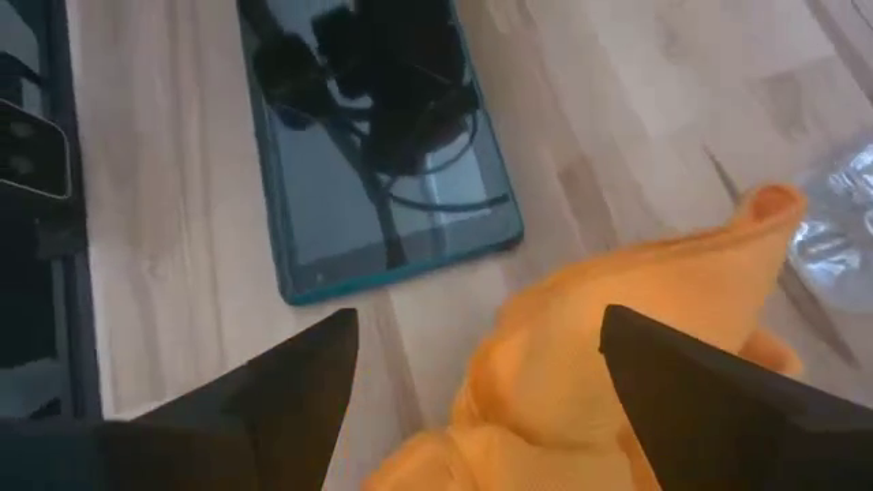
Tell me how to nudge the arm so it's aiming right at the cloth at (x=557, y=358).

right 0.9 inches, then down 0.7 inches

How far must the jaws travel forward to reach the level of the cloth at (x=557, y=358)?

~0.5 inches

